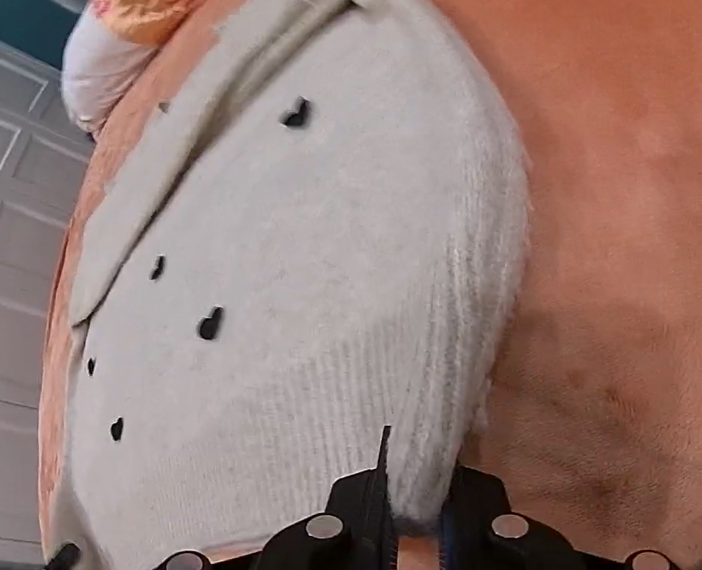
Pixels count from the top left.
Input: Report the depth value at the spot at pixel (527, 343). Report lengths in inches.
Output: 4.7
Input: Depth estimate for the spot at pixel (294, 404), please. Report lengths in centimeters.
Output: 15.5
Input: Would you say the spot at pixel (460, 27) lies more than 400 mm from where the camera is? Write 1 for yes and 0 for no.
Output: 0
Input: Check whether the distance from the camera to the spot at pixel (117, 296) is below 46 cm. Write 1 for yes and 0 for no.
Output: 1
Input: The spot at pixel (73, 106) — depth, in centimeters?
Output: 99.3
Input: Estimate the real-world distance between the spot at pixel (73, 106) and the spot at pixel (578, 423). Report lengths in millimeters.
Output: 1309
